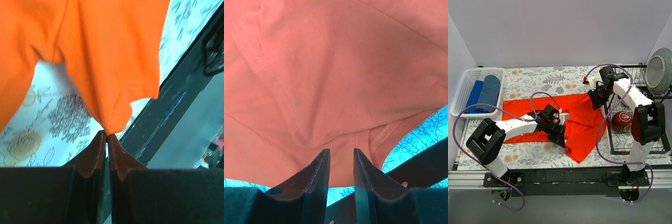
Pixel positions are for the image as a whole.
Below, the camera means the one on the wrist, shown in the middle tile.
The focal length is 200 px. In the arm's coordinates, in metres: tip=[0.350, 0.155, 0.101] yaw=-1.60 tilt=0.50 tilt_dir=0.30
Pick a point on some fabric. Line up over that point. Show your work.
Fabric: pixel (332, 67)
Spot straight below the gripper: (355, 113)
Offset right in the image ≈ -0.025 m
Offset up in the image ≈ 0.049 m
Image right, in the arm's axes = (cos(yaw), sin(yaw)) = (cos(-1.60), sin(-1.60)) = (-0.029, -1.000)
Image up, in the arm's axes = (-sin(yaw), cos(yaw)) = (1.000, -0.029)
Move = offset right × image right + offset up × image up = -0.025 × (-0.029, -1.000) + 0.049 × (1.000, -0.029) = (0.050, 0.024) m
Target = tip + move = (0.350, 0.155) + (0.050, 0.024) = (0.400, 0.179) m
Length of the move = √(0.050² + 0.024²) = 0.055 m
Lined up before the move (within 0.02 m)? 0.055 ≥ 0.02, so no
